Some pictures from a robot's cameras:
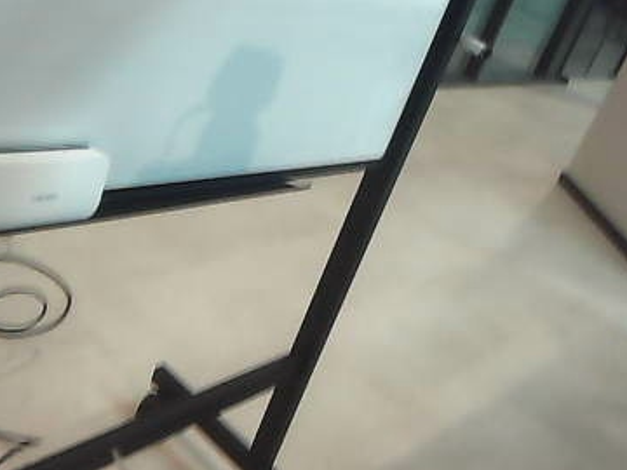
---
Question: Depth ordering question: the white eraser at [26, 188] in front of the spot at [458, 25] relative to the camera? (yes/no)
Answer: Yes

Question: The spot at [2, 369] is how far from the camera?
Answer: Approximately 56.2 inches

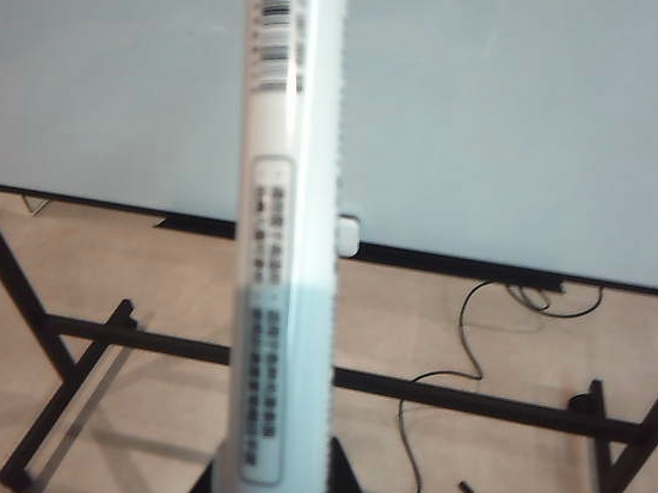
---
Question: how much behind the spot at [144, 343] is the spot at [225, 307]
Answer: Approximately 18.0 inches

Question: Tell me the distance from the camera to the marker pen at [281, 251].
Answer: Approximately 2.9 inches

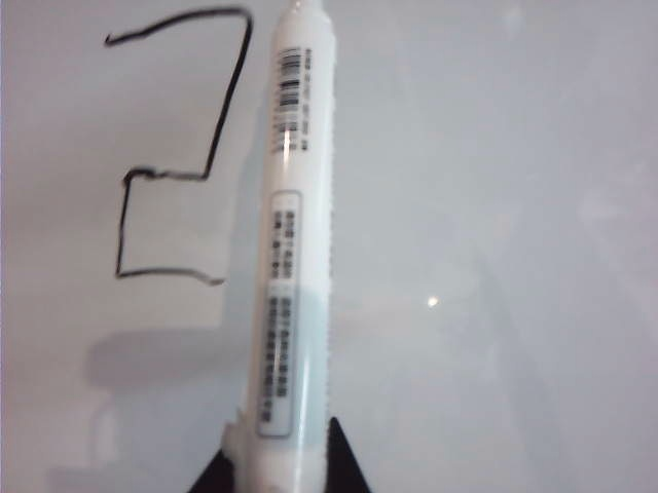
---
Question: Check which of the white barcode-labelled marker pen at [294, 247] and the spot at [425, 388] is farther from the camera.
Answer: The spot at [425, 388]

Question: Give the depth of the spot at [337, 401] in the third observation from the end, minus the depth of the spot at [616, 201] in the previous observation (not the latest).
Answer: 40.5 inches

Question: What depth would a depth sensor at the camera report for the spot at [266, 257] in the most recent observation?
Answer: Approximately 3.6 inches

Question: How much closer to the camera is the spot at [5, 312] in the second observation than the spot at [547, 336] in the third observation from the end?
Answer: 23.4 inches

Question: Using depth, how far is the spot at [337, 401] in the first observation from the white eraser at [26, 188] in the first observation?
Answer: Approximately 46.5 inches

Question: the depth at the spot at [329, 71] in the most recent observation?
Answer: Approximately 4.1 inches

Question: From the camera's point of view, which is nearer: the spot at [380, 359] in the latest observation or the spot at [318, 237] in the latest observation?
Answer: The spot at [318, 237] in the latest observation

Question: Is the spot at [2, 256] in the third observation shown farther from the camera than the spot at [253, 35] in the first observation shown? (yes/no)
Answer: No

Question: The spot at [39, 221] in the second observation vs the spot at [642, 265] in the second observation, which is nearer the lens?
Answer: The spot at [642, 265] in the second observation

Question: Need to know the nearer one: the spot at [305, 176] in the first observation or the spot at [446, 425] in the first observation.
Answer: The spot at [305, 176] in the first observation

